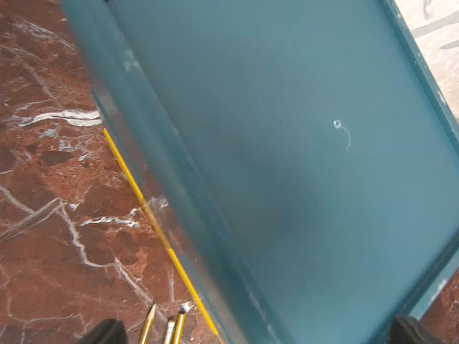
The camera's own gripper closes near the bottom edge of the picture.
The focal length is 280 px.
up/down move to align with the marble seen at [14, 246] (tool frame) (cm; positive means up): -8.5
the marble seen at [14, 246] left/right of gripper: left
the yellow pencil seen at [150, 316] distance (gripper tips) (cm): 24.5
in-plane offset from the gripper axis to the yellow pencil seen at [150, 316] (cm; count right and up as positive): -11.3, -16.9
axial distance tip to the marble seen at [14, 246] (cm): 14.3
